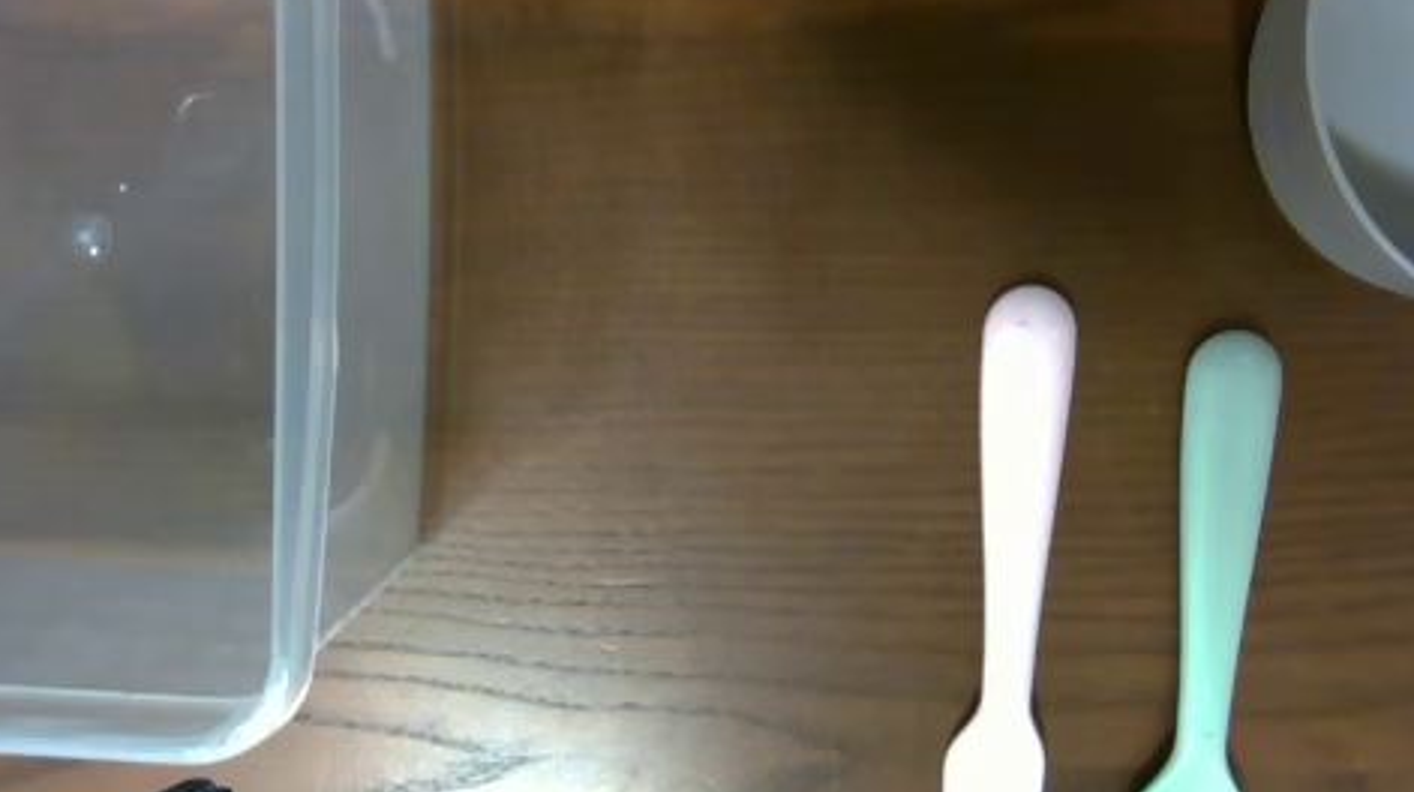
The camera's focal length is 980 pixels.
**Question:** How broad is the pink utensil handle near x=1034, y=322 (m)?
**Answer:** About 0.018 metres.

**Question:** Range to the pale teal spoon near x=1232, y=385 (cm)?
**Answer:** It's about 23.1 centimetres away.

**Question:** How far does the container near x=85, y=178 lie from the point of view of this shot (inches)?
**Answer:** 9.5 inches, roughly.

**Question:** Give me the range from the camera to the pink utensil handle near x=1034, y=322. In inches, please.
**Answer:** The pink utensil handle near x=1034, y=322 sits about 9.1 inches away.

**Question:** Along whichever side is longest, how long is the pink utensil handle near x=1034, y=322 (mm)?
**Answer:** I'd put the pink utensil handle near x=1034, y=322 at 104 millimetres.

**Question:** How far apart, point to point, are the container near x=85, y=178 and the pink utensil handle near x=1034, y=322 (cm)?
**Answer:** Straight line: 23.6 centimetres.

